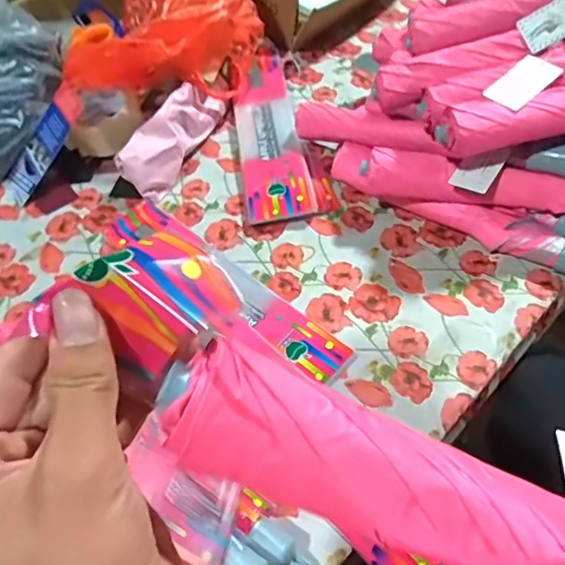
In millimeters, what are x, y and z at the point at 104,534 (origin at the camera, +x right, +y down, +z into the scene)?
(-54, 77, 157)

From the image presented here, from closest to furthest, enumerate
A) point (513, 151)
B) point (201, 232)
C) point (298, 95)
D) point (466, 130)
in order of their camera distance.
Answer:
point (466, 130) → point (513, 151) → point (201, 232) → point (298, 95)

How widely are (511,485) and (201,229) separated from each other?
488 millimetres

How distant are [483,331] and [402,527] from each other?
0.368m

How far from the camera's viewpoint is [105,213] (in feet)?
2.217

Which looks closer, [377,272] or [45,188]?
[377,272]

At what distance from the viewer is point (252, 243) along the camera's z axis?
626 millimetres

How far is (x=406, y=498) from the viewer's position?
0.635ft

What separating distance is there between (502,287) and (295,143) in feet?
1.076

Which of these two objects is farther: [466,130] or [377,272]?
[377,272]

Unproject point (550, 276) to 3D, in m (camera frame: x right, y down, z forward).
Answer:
(0.291, -0.007, 0.560)

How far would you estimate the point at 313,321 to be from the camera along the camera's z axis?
0.550 m

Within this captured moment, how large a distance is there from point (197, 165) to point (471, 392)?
1.510 feet

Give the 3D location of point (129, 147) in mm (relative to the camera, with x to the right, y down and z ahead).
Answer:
(-194, -171, 652)

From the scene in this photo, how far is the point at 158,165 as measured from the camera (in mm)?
662

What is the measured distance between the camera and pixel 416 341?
52.6 centimetres

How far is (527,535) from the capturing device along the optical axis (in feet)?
0.672

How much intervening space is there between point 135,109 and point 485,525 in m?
0.695

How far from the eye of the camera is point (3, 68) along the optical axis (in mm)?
668

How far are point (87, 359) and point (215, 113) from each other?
62.9 centimetres

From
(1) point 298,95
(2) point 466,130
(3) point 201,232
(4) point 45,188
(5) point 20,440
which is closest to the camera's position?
(5) point 20,440

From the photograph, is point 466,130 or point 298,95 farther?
point 298,95

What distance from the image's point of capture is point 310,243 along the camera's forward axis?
61.5 cm
